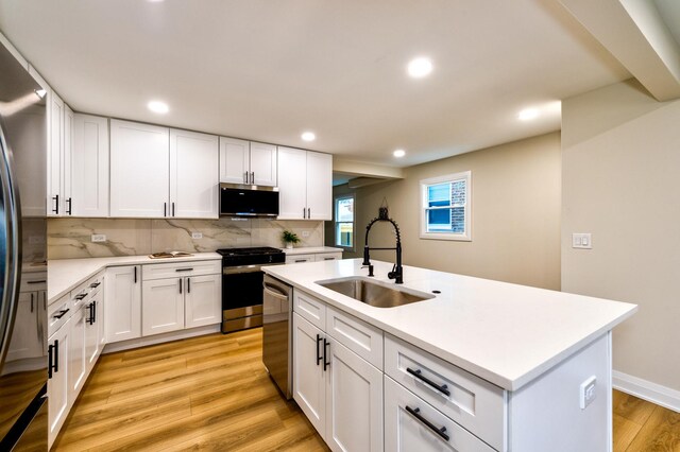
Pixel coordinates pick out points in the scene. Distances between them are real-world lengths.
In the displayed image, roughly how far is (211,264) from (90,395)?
146 cm

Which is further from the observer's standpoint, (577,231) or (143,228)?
(143,228)

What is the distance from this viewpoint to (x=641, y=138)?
210cm

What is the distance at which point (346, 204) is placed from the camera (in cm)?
712

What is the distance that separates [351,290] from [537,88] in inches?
84.5

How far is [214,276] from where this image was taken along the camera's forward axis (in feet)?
10.8

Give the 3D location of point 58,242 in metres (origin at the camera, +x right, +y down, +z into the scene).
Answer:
(-2.91, 0.17, 2.99)

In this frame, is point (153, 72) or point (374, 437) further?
point (153, 72)

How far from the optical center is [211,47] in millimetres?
1779

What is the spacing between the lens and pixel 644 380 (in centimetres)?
212

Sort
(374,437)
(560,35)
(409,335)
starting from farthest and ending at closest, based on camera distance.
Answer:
(560,35) > (374,437) > (409,335)

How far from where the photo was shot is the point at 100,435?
68.9 inches

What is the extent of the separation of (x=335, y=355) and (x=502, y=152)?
364 centimetres

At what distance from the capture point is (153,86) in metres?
2.28

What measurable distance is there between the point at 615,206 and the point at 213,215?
388 centimetres

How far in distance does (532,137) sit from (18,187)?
4.35 meters

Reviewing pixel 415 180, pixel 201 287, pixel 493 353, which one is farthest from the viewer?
pixel 415 180

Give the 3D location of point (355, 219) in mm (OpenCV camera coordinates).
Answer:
(358, -160, 6711)

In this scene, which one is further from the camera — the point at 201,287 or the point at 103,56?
the point at 201,287

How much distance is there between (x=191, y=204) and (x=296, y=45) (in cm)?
237

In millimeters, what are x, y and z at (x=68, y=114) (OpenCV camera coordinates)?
(-2507, -1035, 2670)

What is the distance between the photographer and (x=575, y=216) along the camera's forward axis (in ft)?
7.92

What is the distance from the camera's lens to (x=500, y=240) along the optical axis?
3.88m
